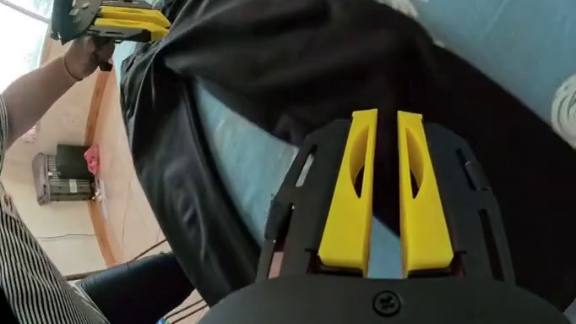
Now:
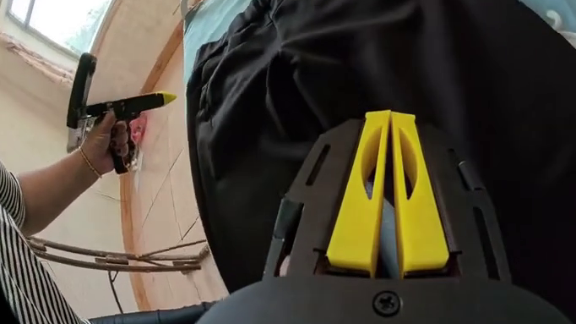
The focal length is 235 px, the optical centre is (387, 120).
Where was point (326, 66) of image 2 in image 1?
[187, 51]
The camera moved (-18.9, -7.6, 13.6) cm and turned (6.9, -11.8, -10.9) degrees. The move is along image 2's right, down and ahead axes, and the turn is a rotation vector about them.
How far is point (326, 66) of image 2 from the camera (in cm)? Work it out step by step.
Same point in image 1: (187, 51)
Lens distortion: too large to triangulate
Estimated depth ≈ 27.3 cm
